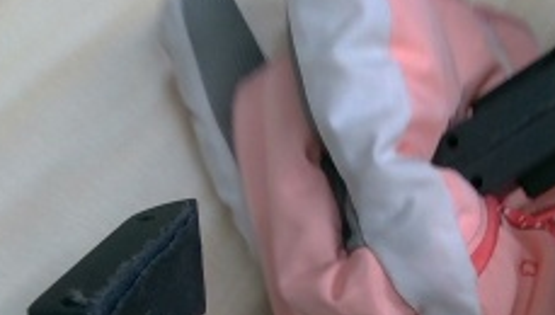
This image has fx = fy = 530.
How far is the spot at (260, 102) from where the picture was taken? No need to be exact.
13 cm
Tell me which of the spot at (209, 15) and the spot at (364, 52) is more distant from the lens.
The spot at (209, 15)
How much is the distance from the spot at (437, 258) to the spot at (364, 52)? No need to be exact.
4 cm
Estimate the distance from the camera to the spot at (149, 219). No need to be exact.
9 cm
Straight-line distance, the spot at (352, 47) to the spot at (209, 15)? No need to be exact.
7 cm
Please report the distance between the lens and the spot at (352, 47). No need to be exact.
10 cm
